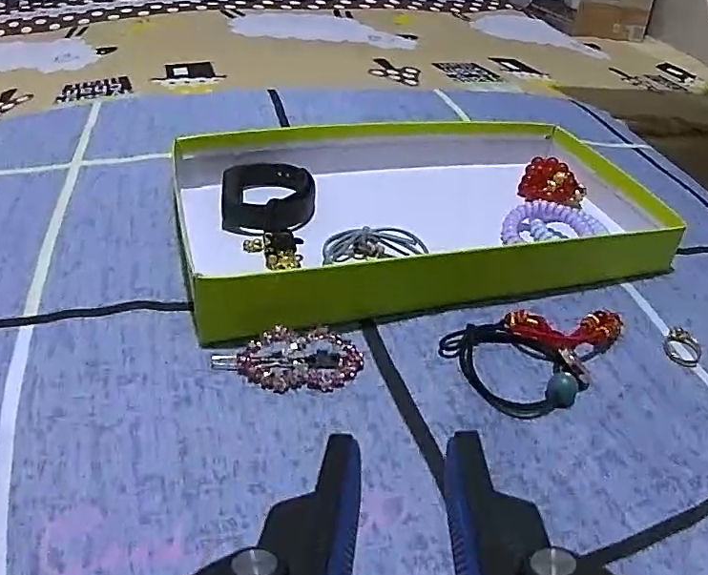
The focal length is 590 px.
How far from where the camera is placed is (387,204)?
0.354 m

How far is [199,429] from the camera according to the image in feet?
0.682

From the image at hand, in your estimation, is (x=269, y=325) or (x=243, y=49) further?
(x=243, y=49)

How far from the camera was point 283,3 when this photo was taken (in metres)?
1.191

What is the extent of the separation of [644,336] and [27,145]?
0.438 meters

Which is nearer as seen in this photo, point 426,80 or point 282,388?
point 282,388

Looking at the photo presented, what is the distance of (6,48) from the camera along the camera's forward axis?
854 millimetres

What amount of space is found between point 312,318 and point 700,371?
19.2 centimetres

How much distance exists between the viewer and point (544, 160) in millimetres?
385

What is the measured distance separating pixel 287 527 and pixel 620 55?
135.3cm

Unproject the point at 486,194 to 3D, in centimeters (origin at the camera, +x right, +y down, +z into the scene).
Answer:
(8.6, -6.2, 37.6)

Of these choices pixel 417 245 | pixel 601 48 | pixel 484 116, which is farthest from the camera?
pixel 601 48

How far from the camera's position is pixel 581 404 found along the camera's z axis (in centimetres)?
23.2

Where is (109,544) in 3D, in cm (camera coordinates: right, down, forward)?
(-8.0, 8.2, 16.4)

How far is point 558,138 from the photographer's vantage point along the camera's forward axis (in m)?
0.413

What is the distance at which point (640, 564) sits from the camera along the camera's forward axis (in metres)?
0.168

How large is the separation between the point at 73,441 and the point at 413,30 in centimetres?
108.5

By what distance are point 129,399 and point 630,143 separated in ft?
1.568

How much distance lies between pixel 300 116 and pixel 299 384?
0.287 meters

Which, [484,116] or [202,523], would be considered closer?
[202,523]

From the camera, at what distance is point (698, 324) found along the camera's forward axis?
0.931 feet

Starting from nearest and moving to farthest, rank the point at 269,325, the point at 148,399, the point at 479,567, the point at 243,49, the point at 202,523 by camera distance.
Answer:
1. the point at 479,567
2. the point at 202,523
3. the point at 148,399
4. the point at 269,325
5. the point at 243,49

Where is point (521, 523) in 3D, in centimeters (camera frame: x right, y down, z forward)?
(2.7, 3.8, 8.7)
